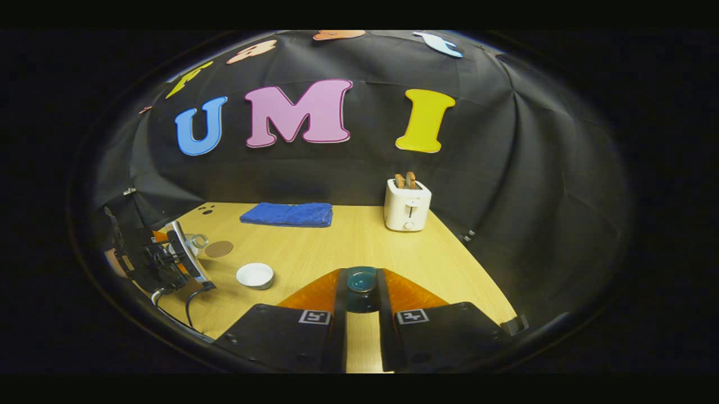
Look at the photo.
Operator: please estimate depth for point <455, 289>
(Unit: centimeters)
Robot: Approximately 29.5 centimeters.
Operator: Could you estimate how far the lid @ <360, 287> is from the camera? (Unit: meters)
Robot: Approximately 0.120 meters.
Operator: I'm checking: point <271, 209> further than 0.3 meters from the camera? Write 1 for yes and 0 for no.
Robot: 1
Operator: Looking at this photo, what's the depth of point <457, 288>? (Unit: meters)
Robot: Approximately 0.299 meters.
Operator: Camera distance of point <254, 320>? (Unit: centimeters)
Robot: Approximately 5.1 centimeters.
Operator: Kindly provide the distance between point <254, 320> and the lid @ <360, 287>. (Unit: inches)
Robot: Approximately 3.4 inches.
